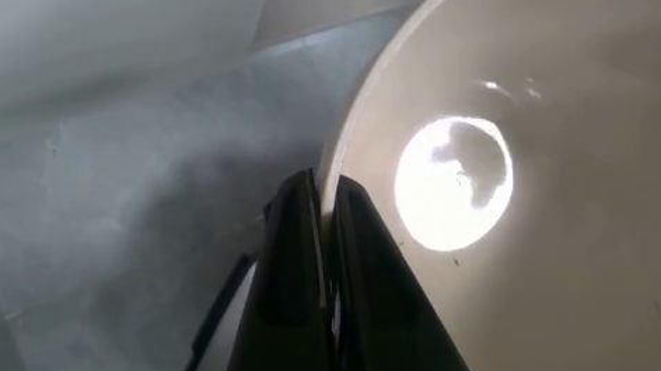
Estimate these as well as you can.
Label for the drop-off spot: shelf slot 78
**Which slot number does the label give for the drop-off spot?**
The label gives shelf slot 78.

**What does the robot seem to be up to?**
It seems to be picking up or placing a dish by its edge.

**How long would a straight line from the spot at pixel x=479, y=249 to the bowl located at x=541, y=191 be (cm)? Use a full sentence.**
Measured point to point, the spot at pixel x=479, y=249 and the bowl located at x=541, y=191 are 3.1 centimeters apart.

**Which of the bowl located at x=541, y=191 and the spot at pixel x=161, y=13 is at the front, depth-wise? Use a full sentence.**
Of the bowl located at x=541, y=191 and the spot at pixel x=161, y=13, the shallower in depth is the bowl located at x=541, y=191.

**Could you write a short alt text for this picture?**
Dark gripper fingers meet the rim of a shiny beige, rounded dish above a grey surface.

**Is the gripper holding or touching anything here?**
Yes, its dark fingers appear to be gripping the rim of a glossy beige dish.

